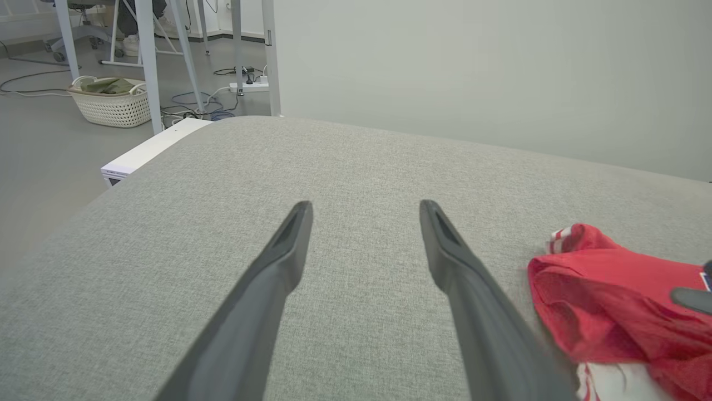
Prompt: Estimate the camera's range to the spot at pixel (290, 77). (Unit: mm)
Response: 710 mm

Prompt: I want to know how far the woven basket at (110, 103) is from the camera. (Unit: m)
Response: 1.043 m

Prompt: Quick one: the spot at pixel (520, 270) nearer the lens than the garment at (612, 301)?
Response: No

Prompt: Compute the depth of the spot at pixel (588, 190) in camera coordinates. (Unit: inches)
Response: 13.9 in

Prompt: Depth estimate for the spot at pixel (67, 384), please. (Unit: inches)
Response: 6.2 in

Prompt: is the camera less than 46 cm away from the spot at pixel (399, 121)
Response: No

